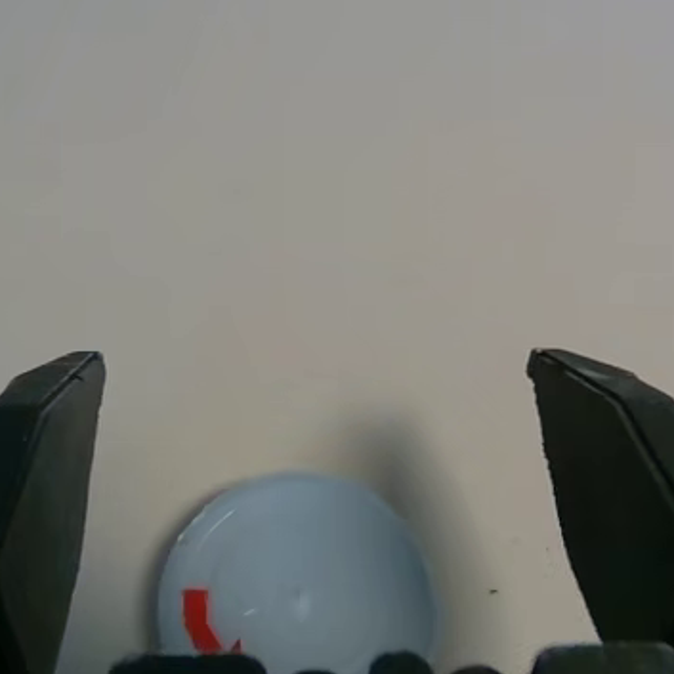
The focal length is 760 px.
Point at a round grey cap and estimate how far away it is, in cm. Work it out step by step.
Pixel: (298, 581)
Edges: (159, 578), (430, 584)
Span in pixels = √((430 - 159)² + (584 - 578)²) = 271 px
Actual span ≈ 5.8 cm
Depth = focal length × actual span / span in pixels = 760 × 5.8 / 271 = 16.3 cm
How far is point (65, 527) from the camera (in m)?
0.11
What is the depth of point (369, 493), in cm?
17.2
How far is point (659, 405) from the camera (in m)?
0.10
